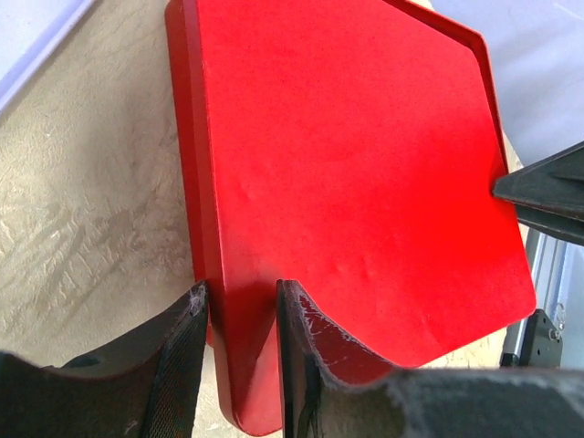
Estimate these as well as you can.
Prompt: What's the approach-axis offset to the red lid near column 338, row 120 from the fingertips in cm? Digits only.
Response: 7.4

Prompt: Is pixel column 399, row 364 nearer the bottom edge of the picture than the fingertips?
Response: yes

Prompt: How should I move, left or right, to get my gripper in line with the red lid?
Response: right

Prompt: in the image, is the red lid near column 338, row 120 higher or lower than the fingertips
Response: higher

